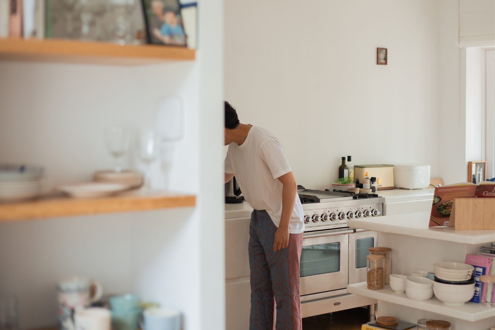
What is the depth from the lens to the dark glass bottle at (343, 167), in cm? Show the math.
Edges: (343, 156), (343, 178)
True size across the view ≈ 18.8 cm
Apparent size = 178 − 156 = 22 px
Focal length ≈ 500 px
Depth = focal length × true size / apparent size = 500 × 18.8 / 22 = 427.3 cm
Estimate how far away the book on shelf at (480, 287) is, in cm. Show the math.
Edges: (479, 255), (472, 302)
True size across the view ≈ 23.1 cm
Apparent size = √((479 − 472)² + (302 − 255)²) = 48 px
Depth = focal length × true size / apparent size = 500 × 23.1 / 48 = 240.6 cm
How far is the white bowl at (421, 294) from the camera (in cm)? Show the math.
Edges: (406, 293), (433, 294)
True size across the view ≈ 13.6 cm
Apparent size = √((433 − 406)² + (294 − 293)²) = 27 px
Depth = focal length × true size / apparent size = 500 × 13.6 / 27 = 251.9 cm
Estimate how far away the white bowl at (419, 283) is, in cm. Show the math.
Edges: (405, 281), (432, 284)
True size across the view ≈ 13.8 cm
Apparent size = √((432 − 405)² + (284 − 281)²) = 27 px
Depth = focal length × true size / apparent size = 500 × 13.8 / 27 = 255.6 cm
